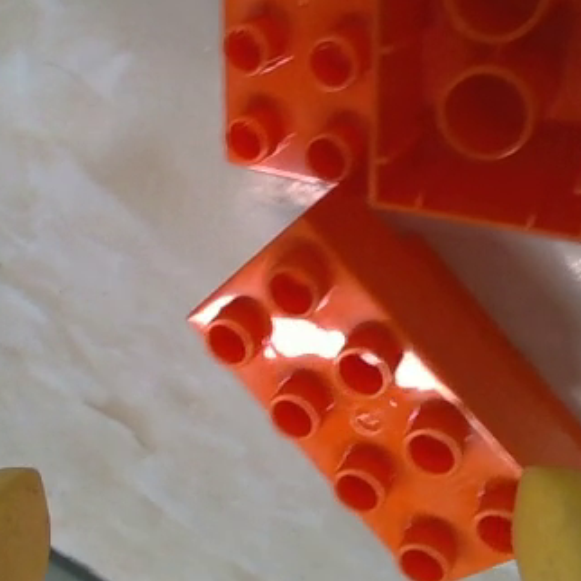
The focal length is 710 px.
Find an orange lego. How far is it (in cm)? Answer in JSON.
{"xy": [394, 426], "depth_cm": 11.2}
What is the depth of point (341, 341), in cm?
11.0
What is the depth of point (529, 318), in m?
0.128
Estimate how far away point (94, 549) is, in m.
0.246
